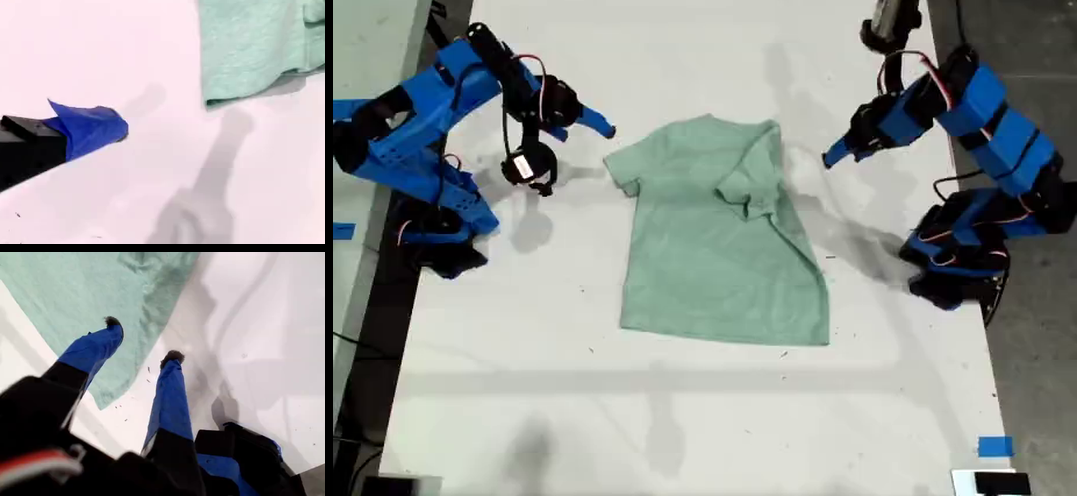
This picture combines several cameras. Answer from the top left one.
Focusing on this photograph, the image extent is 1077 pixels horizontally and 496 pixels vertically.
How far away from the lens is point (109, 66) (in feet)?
0.693

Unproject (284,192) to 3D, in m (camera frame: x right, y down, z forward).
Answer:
(0.047, 0.030, 0.132)

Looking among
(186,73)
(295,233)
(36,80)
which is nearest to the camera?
(295,233)

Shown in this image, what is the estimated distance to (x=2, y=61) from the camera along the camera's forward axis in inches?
11.38

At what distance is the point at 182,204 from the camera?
0.157m

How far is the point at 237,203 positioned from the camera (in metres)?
0.142

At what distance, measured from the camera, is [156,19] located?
195mm

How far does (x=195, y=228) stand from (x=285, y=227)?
0.039 meters

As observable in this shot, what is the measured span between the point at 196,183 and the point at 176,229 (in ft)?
0.084

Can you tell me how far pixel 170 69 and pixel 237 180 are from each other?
74mm

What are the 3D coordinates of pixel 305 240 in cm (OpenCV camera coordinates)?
(5.1, 4.7, 12.4)

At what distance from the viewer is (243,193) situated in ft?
0.464

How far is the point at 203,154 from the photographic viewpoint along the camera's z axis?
157 mm

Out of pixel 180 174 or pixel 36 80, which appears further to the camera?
pixel 36 80

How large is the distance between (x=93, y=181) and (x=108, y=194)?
16mm

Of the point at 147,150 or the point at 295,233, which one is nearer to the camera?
the point at 295,233

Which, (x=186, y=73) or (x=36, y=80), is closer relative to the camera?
(x=186, y=73)

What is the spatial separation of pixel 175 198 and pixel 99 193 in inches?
2.04

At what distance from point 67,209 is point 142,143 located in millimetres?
70

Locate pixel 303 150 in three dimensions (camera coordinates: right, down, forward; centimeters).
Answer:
(5.4, 1.2, 13.3)

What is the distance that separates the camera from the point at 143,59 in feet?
0.636

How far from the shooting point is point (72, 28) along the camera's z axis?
0.795ft

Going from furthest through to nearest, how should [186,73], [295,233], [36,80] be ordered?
[36,80]
[186,73]
[295,233]
